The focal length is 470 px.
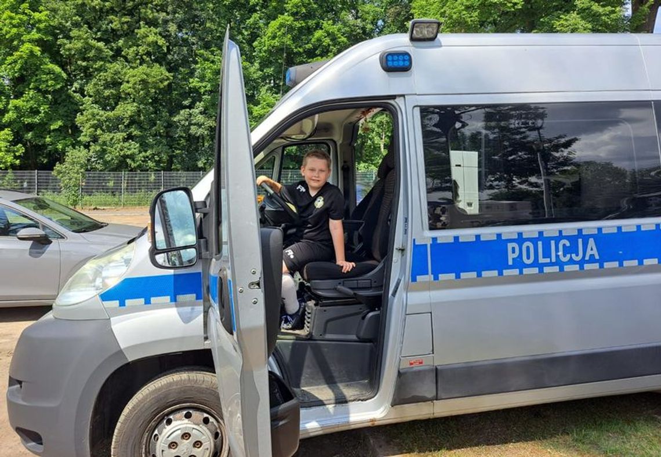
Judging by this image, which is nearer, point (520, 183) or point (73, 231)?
point (520, 183)

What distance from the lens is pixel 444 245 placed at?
2.69 meters

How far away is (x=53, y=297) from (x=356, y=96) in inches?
192

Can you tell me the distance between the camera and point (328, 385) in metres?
2.92

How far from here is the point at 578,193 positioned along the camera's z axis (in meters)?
2.86

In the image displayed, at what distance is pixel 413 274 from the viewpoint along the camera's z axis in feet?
8.80

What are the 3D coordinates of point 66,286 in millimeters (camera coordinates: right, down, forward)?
(-1454, 321, 2615)

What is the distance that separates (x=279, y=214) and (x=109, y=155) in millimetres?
26823

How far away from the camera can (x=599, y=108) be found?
2.88 metres

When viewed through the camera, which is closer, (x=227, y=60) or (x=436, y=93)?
(x=227, y=60)

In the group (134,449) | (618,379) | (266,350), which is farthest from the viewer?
(618,379)

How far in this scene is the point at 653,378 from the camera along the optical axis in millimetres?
2984

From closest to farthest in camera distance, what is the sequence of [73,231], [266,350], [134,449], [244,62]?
1. [266,350]
2. [134,449]
3. [73,231]
4. [244,62]

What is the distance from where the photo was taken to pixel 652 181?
293 centimetres

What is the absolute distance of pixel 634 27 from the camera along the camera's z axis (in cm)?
1727

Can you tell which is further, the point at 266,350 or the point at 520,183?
the point at 520,183

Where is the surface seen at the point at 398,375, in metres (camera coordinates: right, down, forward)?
(0.39, 0.83, 2.68)

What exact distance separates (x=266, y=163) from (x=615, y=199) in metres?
2.45

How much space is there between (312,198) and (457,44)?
4.47 feet

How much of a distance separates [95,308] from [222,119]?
128cm

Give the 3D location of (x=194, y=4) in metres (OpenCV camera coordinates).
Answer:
(-8.72, -14.37, 30.41)

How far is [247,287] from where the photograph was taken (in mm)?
1723

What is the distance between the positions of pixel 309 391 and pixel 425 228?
121 cm
